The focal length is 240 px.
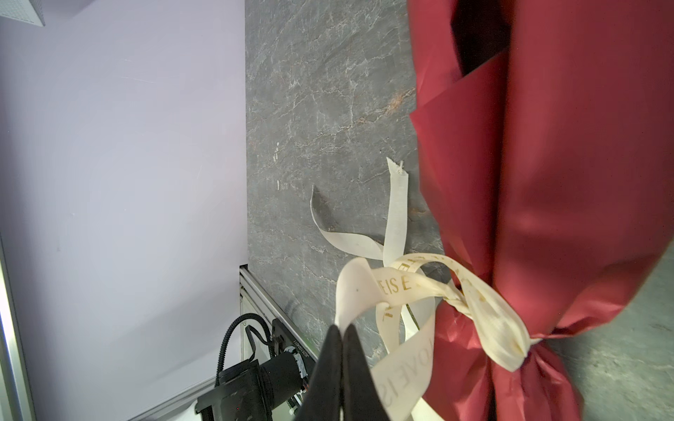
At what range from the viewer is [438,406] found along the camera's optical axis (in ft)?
0.485

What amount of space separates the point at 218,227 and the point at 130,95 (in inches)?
11.92

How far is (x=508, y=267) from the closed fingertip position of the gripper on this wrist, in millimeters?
85

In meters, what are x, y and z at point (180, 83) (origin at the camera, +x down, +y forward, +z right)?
(-0.233, 0.492, -0.334)

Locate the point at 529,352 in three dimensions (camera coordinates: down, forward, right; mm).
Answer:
(75, 125, 100)

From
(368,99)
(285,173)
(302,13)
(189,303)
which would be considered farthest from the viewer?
(189,303)

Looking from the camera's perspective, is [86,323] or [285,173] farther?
[86,323]

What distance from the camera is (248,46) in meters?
0.496

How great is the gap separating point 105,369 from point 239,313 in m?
0.280

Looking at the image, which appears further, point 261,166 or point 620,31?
point 261,166

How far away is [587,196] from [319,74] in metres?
0.305

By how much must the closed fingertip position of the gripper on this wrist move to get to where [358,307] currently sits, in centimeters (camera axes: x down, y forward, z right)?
(-1.0, 0.3, 0.9)

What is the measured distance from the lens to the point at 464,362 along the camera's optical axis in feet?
0.481

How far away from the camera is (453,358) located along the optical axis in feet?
0.500

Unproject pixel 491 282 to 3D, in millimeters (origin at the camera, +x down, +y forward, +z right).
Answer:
(39, 125, 79)

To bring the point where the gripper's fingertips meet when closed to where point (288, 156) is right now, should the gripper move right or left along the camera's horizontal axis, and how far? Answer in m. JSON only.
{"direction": "left", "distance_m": 0.086}

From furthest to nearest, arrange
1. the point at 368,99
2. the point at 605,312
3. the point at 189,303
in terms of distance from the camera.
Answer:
the point at 189,303 → the point at 368,99 → the point at 605,312

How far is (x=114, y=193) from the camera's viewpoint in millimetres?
464

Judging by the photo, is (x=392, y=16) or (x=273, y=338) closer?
(x=392, y=16)

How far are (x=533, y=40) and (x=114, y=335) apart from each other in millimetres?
778

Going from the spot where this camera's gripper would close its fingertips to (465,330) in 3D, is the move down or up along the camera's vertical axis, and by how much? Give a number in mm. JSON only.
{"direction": "down", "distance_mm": 27}

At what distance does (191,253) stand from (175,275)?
0.057 meters

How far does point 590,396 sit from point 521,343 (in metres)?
0.085

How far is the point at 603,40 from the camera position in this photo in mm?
72

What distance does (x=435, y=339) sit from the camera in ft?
0.541

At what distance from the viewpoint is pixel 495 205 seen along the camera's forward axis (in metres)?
0.115

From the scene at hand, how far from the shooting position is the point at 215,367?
0.661 meters
